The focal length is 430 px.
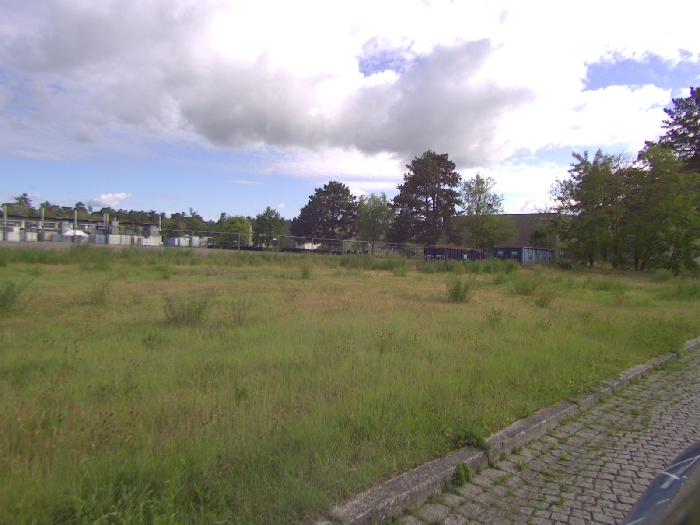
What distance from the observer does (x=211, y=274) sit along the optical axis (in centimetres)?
1778

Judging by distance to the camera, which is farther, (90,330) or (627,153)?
(627,153)

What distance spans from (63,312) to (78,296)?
1277mm

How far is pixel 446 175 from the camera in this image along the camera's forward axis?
7987 cm

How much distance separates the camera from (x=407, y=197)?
240 feet

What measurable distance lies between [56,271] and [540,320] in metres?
16.1

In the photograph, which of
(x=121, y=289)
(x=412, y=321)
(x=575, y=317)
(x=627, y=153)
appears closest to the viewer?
(x=412, y=321)

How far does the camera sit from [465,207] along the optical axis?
3097 inches

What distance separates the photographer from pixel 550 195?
1589 inches

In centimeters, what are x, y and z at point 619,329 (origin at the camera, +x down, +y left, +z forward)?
(115, -481, 808)

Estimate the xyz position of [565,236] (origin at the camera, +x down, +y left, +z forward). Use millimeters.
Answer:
(-2131, -18350, 38078)

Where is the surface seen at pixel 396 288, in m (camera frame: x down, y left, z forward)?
(0.87, -1.58, 14.96)

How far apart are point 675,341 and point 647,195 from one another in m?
37.6

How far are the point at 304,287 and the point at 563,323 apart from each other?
7.73m

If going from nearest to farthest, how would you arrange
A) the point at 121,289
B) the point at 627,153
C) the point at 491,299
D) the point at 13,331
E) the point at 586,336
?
the point at 13,331
the point at 586,336
the point at 121,289
the point at 491,299
the point at 627,153

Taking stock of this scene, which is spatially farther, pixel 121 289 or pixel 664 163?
pixel 664 163

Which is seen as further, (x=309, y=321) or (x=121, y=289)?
(x=121, y=289)

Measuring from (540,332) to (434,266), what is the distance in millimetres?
16996

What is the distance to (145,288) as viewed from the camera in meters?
11.9

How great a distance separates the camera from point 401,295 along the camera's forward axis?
1346 cm

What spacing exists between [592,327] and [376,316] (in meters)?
4.11

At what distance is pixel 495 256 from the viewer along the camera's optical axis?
1171 inches

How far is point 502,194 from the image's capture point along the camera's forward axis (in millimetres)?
71886
